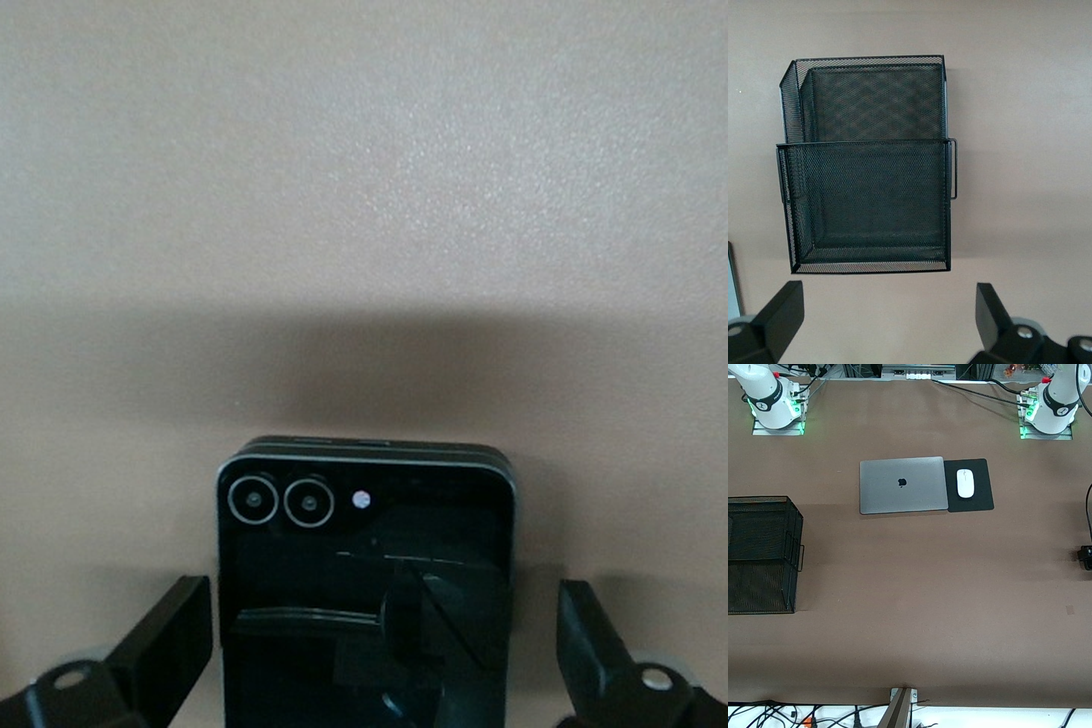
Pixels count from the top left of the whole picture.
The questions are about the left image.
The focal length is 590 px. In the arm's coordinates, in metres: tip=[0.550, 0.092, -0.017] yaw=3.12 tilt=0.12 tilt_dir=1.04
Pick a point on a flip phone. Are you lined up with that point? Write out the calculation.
Flip phone: at (364, 584)
Spot straight below the gripper: (386, 593)
Gap right in the picture ≈ -0.001 m
Gap up in the picture ≈ 0.017 m
Picture right, in the arm's axes = (cos(yaw), sin(yaw)) = (cos(3.12), sin(3.12)) = (-1.000, 0.022)
Picture up, in the arm's axes = (-sin(yaw), cos(yaw)) = (-0.022, -1.000)
Move = gap right × picture right + gap up × picture up = -0.001 × (-1.000, 0.022) + 0.017 × (-0.022, -1.000) = (0.001, -0.017) m
Target = tip + move = (0.550, 0.092) + (0.001, -0.017) = (0.551, 0.075) m
Distance to move = √(0.001² + (-0.017)²) = 0.017 m
Lined up (within 0.02 m)? 0.017 < 0.02, so yes
